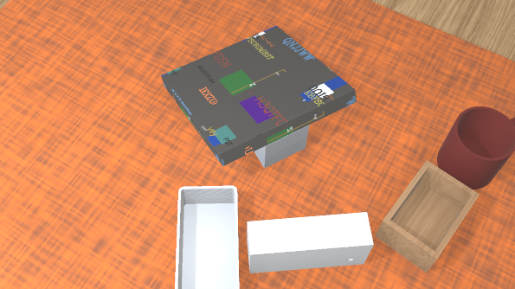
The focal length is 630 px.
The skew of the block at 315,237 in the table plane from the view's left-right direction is 5 degrees.
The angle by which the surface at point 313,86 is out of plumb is 67 degrees.
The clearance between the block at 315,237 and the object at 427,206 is 0.019 m.
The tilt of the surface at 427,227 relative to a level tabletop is 0 degrees.
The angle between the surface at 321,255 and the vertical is 0 degrees.
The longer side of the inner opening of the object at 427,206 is 0.084 m.
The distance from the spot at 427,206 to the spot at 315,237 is 0.166 m.
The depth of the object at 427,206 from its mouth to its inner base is 0.043 m.
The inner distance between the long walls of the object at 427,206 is 0.056 m.
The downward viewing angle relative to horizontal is 62 degrees.
